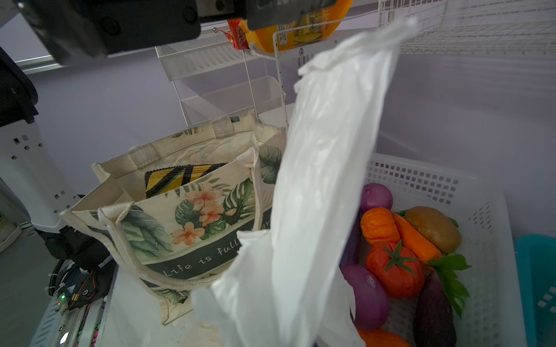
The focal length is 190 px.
Question: Measure how far the tote at pixel x=193, y=216 and the spot at x=443, y=324 are from each other. [mm] Leave out the unit.
Answer: 333

Question: Is the spot at x=391, y=317 farther from the camera than the spot at x=162, y=180, or is it the other way around?
Answer: spot at x=391, y=317

Question: From the spot at x=391, y=317, how far is the spot at x=236, y=167? [mm] Leave out the unit.
Answer: 303

Question: Is the tote at pixel x=193, y=216 at less than 400 millimeters from the camera?
Answer: yep

Question: Compute the depth of the spot at x=236, y=167 in camera coordinates. [mm] Leave out the unit.
Answer: 238

